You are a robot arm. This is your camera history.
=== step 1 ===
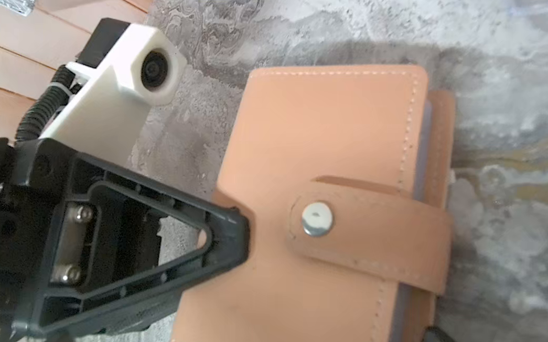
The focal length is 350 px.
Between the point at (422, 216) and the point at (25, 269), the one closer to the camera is the point at (422, 216).
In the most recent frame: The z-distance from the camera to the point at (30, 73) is 48 centimetres.
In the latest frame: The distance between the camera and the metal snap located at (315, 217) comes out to 11 centimetres.
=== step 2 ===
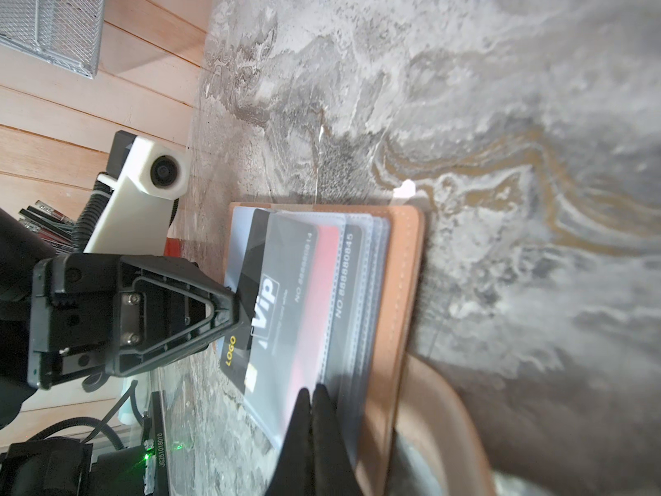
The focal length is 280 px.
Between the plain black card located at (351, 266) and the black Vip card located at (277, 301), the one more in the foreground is the plain black card.
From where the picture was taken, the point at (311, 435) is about 7 centimetres away.
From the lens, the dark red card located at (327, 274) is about 10 centimetres away.
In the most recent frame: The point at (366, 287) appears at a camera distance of 9 centimetres.
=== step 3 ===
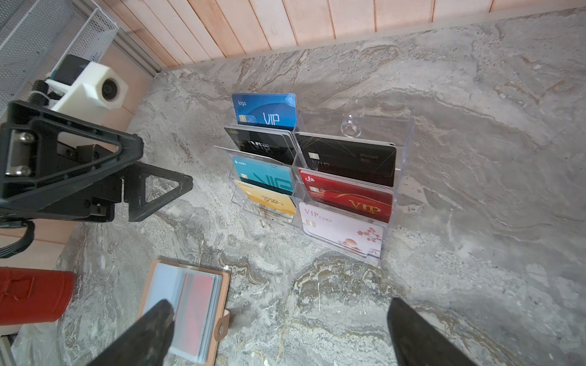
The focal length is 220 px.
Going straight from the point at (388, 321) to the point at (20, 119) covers 24 centimetres.
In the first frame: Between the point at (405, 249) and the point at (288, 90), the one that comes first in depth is the point at (405, 249).
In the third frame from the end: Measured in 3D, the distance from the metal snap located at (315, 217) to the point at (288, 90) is 5 centimetres.
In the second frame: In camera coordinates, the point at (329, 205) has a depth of 12 centimetres.
